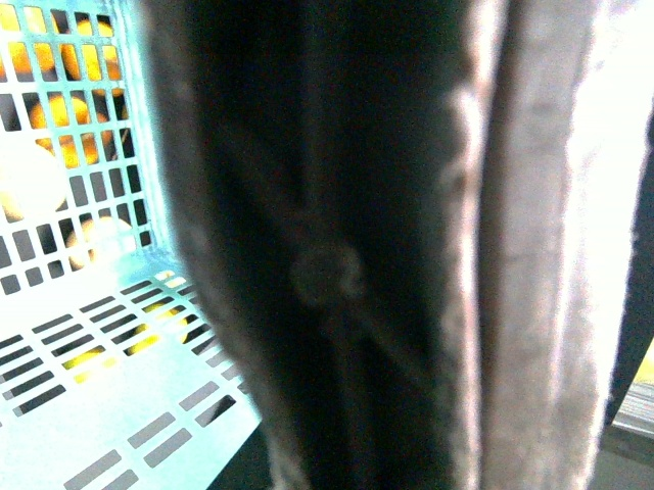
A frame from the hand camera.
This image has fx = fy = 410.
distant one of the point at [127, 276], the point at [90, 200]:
The point at [127, 276].
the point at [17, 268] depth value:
27.7cm.
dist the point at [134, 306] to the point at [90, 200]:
7.4cm.
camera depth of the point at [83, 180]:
26.2cm.
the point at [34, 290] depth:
25.3cm.
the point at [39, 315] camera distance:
25.4cm.
